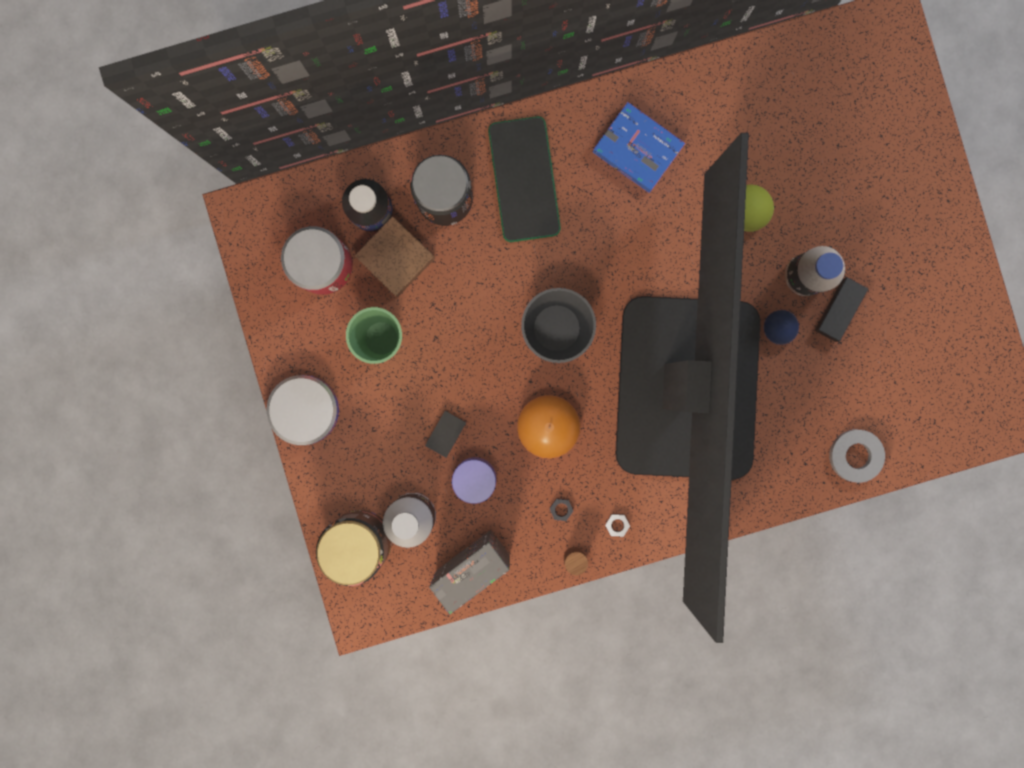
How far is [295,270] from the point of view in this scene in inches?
75.17

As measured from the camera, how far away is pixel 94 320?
278.8cm

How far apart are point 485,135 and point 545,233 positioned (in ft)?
0.47

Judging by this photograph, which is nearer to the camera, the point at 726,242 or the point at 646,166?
the point at 726,242

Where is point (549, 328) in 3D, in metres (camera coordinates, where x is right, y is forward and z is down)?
(0.046, 2.015, -0.068)

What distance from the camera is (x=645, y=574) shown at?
2787 mm

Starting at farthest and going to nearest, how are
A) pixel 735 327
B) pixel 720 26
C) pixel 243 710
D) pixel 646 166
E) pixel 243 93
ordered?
pixel 243 710
pixel 720 26
pixel 646 166
pixel 243 93
pixel 735 327

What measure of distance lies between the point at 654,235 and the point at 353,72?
0.42 meters

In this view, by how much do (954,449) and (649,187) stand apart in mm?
496

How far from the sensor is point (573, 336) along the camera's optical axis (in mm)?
2015

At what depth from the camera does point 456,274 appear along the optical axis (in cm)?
201.9

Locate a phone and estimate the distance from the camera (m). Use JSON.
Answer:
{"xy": [524, 179], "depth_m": 2.011}

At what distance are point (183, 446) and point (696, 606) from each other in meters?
1.27

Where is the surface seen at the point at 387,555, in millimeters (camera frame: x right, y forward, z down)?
(-149, 1965, 206)

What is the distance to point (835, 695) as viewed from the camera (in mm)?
2786

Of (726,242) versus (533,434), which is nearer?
(726,242)

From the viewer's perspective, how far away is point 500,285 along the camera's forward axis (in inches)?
79.50

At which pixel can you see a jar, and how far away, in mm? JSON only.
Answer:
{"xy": [442, 189], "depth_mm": 1869}

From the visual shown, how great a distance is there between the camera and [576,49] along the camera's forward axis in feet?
7.20
